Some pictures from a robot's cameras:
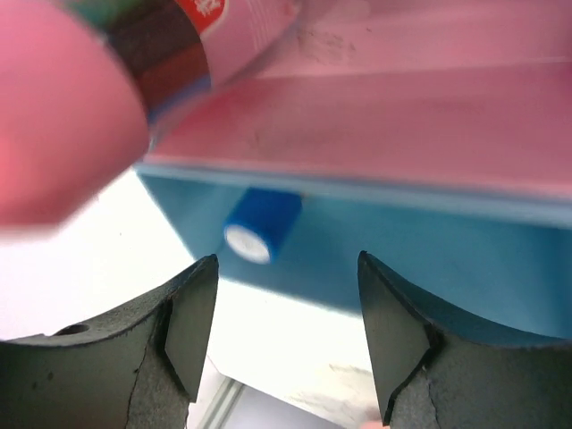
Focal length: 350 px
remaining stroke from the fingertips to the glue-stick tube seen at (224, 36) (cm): 2.1
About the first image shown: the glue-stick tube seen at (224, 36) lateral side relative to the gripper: left
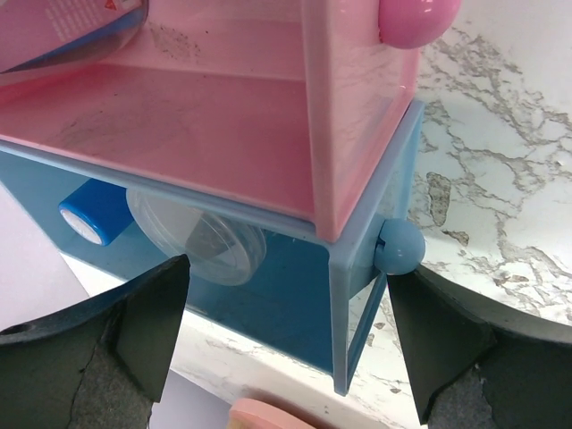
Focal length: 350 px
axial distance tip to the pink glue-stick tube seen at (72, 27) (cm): 4.6
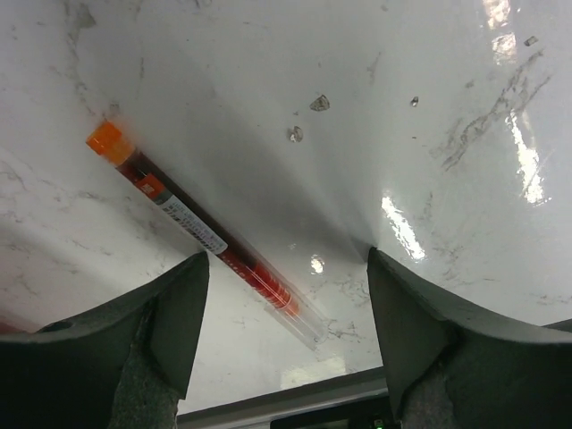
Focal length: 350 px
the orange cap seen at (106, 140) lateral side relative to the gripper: left
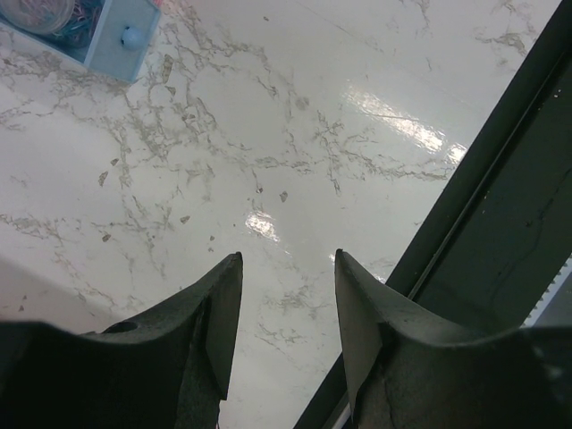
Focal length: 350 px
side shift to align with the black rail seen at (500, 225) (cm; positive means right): 21.9
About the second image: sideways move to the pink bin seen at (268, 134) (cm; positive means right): -0.5
